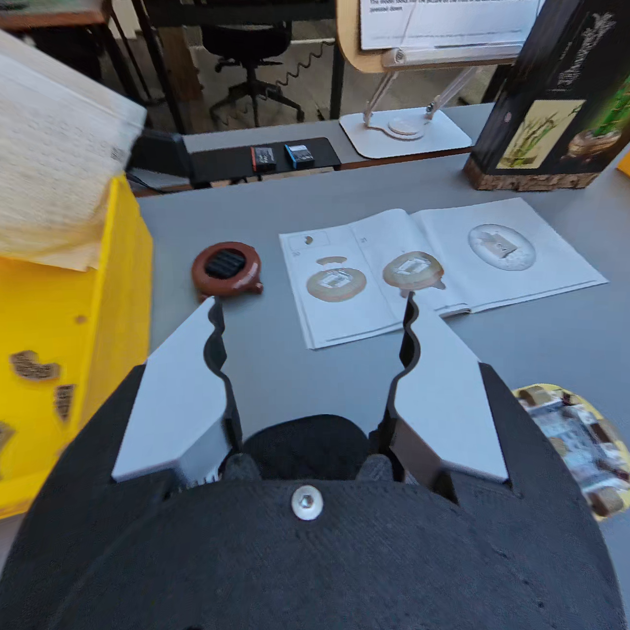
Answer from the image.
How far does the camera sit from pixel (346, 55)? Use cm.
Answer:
about 35.1 centimeters
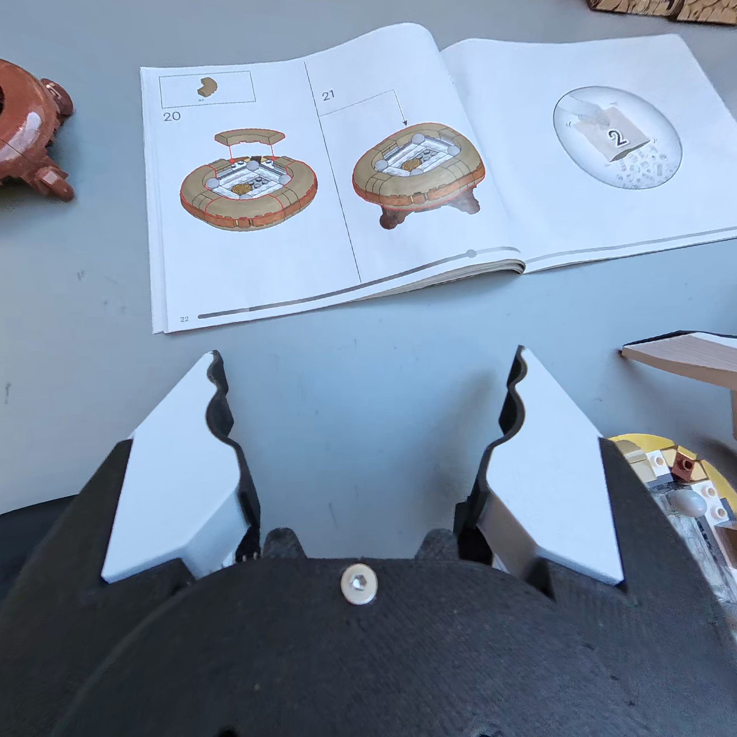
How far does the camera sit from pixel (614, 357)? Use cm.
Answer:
about 16.2 centimeters
